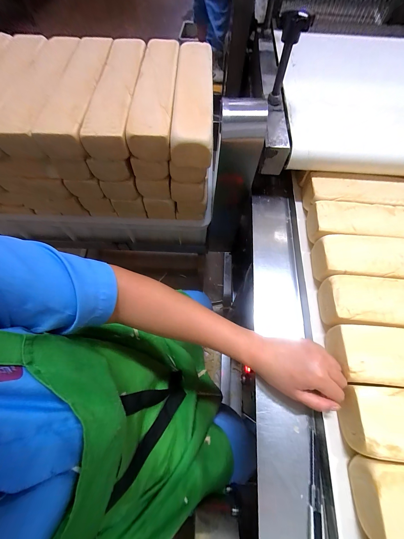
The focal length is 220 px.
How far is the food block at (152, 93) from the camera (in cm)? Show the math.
Edges: (157, 39), (145, 160)
Real size ≈ 25.9 cm
Apparent size = √((157 − 145)² + (160 − 39)²) = 122 px
Depth = focal length × real size / apparent size = 220 × 25.9 / 122 = 46.7 cm
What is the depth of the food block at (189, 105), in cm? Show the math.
Edges: (192, 41), (191, 167)
Real size ≈ 26.4 cm
Apparent size = √((192 − 191)² + (167 − 41)²) = 126 px
Depth = focal length × real size / apparent size = 220 × 26.4 / 126 = 46.1 cm
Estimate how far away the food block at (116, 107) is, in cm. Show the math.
Edges: (120, 39), (100, 159)
Real size ≈ 25.8 cm
Apparent size = √((120 − 100)² + (159 − 39)²) = 122 px
Depth = focal length × real size / apparent size = 220 × 25.8 / 122 = 46.5 cm
